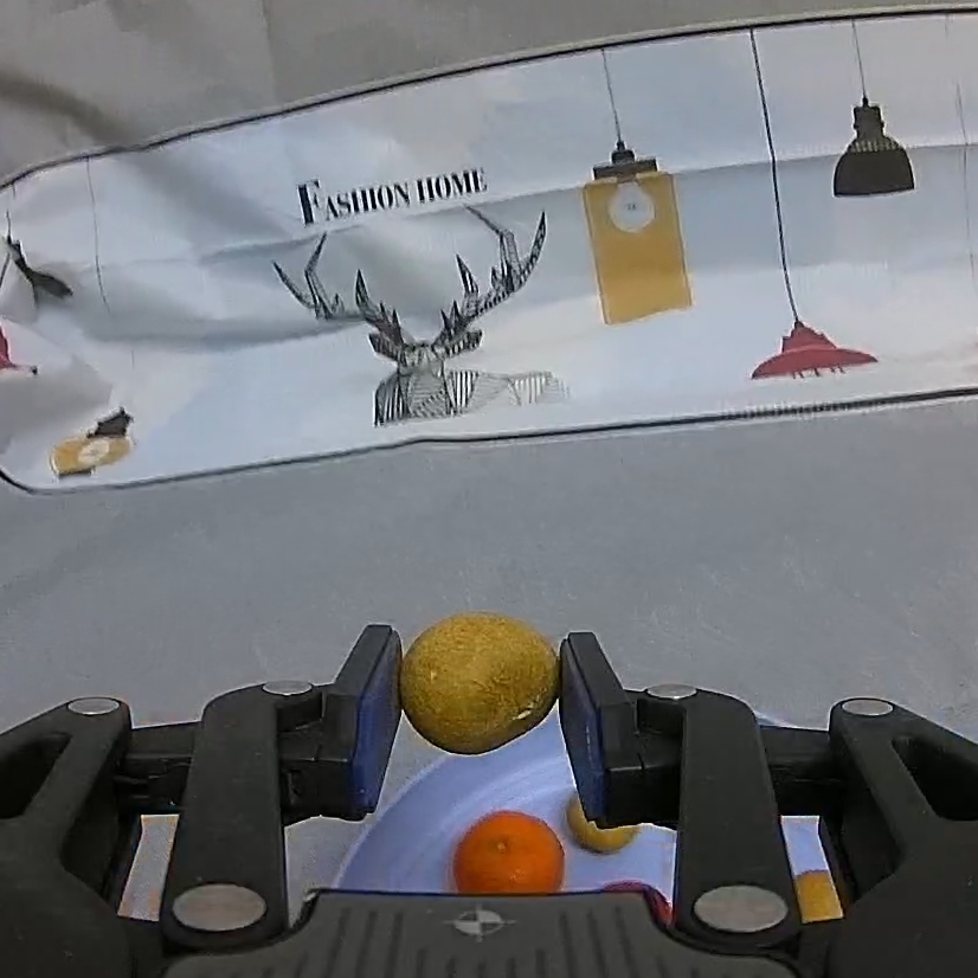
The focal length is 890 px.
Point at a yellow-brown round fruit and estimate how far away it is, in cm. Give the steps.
Pixel: (480, 673)
Edges: (478, 612), (478, 753)
Apparent span = 753 − 612 = 141 px
Actual span ≈ 2.2 cm
Distance from the camera = focal length × actual span / apparent span = 890 × 2.2 / 141 = 13.9 cm
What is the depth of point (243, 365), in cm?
63.0
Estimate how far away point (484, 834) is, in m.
0.28
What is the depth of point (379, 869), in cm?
28.8
